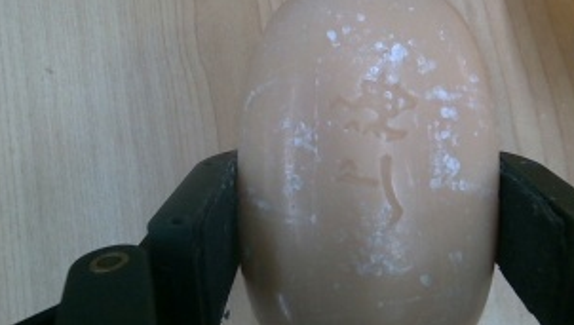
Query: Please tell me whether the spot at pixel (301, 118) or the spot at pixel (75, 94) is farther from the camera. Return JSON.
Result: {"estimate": "spot at pixel (75, 94)"}
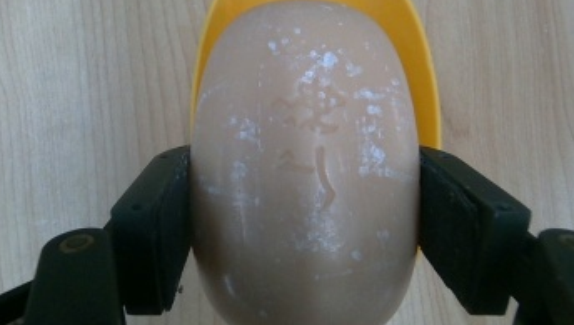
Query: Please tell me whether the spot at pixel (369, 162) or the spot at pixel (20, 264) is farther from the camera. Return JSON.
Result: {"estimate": "spot at pixel (20, 264)"}
